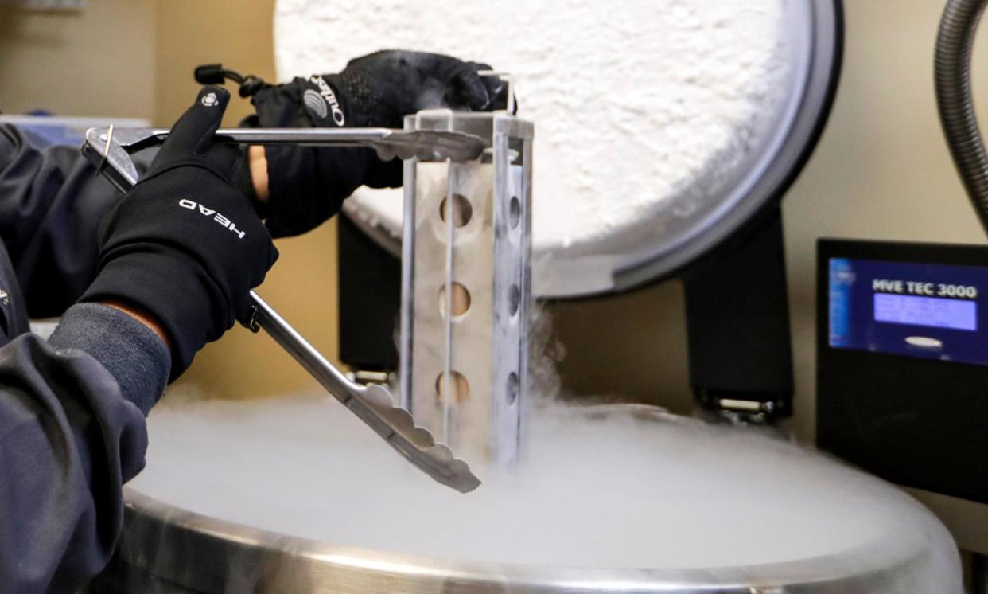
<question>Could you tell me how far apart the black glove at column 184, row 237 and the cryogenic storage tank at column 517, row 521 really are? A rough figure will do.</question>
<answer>About 32 cm.</answer>
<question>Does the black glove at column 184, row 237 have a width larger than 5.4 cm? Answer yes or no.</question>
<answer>Yes.</answer>
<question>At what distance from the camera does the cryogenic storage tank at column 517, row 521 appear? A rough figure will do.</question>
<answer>About 113 cm.</answer>
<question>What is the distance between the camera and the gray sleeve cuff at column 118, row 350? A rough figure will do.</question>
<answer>About 100 cm.</answer>
